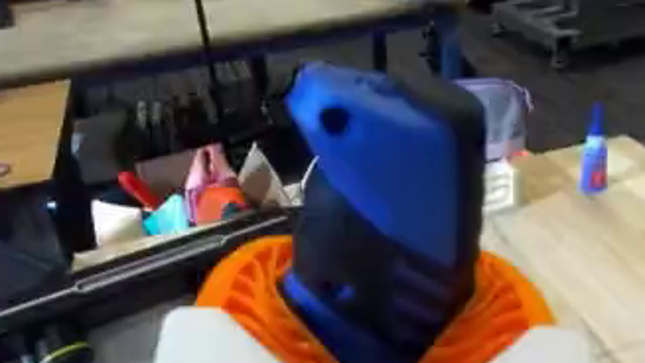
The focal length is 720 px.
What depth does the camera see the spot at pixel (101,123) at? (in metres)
About 2.895 metres.

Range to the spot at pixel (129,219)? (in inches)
About 43.9 inches.

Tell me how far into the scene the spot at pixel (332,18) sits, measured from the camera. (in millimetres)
About 2015 millimetres.

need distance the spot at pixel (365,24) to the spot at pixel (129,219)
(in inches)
About 44.5 inches.

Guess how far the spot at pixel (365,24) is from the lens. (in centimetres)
About 204.0 centimetres.

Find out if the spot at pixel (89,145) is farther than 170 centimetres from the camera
Yep.

